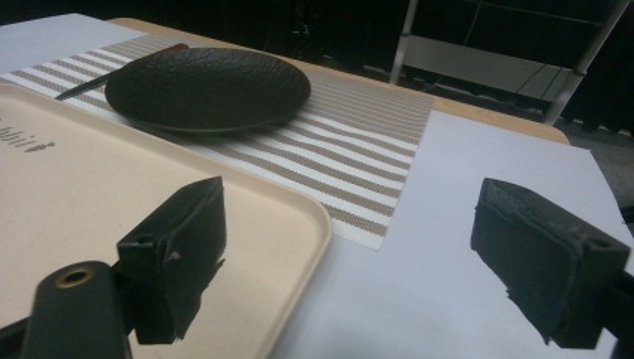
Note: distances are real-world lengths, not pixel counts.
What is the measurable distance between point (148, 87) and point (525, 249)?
372 millimetres

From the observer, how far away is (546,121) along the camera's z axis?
1.465 metres

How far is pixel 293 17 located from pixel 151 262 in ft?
6.094

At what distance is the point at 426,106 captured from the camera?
0.408 meters

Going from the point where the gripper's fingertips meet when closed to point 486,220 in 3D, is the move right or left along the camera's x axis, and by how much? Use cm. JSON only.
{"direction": "right", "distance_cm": 3.8}

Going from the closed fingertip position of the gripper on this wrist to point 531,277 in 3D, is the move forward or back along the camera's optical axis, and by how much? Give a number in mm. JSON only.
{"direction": "back", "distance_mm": 39}

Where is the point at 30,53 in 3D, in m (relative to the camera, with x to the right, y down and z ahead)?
(-0.369, -0.163, 0.418)

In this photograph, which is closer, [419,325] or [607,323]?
[607,323]

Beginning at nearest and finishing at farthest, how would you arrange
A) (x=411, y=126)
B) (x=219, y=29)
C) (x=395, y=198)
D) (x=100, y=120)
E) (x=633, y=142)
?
(x=395, y=198) < (x=100, y=120) < (x=411, y=126) < (x=219, y=29) < (x=633, y=142)

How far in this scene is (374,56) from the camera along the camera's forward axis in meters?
1.942

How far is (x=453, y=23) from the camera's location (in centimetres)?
165.2

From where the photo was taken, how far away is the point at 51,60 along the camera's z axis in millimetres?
405

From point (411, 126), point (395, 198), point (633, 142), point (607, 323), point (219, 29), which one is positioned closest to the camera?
point (607, 323)

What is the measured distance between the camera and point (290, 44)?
175.5 centimetres

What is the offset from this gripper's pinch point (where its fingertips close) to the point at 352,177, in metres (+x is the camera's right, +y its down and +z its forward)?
(0.022, -0.008, 0.168)

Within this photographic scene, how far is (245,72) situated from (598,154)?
1952 mm

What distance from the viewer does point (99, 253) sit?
0.642ft

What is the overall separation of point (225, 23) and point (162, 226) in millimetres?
1651

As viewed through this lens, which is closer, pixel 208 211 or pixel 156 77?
pixel 208 211

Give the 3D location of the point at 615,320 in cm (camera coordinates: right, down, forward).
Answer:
(5.7, 2.7, 6.2)

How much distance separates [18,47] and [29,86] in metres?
0.136

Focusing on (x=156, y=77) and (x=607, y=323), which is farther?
(x=156, y=77)

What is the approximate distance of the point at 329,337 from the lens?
173 mm

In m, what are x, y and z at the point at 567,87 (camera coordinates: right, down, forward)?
(1.054, -0.385, 1.353)

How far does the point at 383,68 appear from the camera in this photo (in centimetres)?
188.2

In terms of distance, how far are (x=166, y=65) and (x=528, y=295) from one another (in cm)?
41.9

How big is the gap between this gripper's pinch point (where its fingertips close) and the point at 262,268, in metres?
0.108
